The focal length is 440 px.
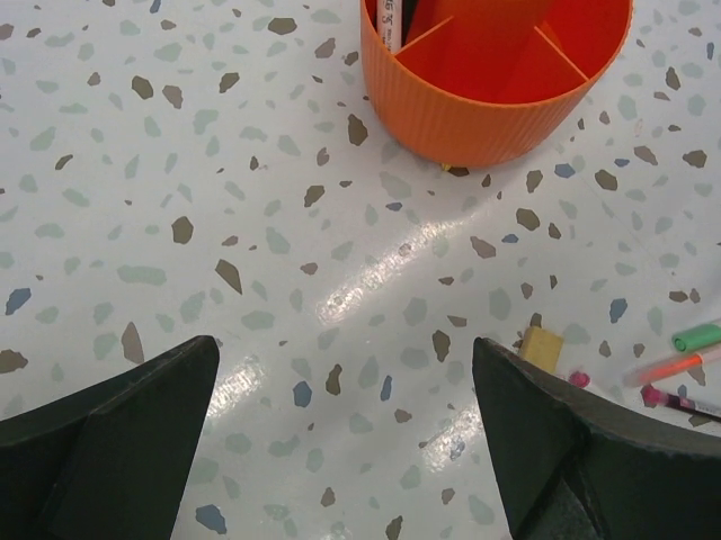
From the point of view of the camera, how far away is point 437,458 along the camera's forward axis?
0.908 ft

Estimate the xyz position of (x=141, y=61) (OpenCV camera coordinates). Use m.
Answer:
(-0.164, -0.154, 0.316)

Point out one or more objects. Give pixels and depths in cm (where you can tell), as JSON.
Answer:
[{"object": "orange caddy", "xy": [484, 101]}, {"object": "white pen", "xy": [391, 23], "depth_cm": 25.7}]

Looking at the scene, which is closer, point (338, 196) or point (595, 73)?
point (595, 73)

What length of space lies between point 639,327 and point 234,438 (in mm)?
281

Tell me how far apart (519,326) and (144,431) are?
9.92 inches

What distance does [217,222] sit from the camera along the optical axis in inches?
11.67

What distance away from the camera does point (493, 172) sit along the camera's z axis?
320 millimetres

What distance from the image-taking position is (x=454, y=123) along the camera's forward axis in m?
0.24

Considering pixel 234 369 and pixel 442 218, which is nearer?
pixel 234 369

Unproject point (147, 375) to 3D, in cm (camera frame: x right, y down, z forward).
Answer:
(-5.2, 2.4, 10.3)

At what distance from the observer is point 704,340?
29.6 cm

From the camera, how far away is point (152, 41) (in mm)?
320

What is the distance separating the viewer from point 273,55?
32.5cm

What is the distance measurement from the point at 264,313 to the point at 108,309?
0.10 m

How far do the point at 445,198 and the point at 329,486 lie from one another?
20.5cm

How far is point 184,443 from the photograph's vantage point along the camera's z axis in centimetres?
12.0

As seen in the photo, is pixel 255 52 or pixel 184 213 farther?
pixel 255 52
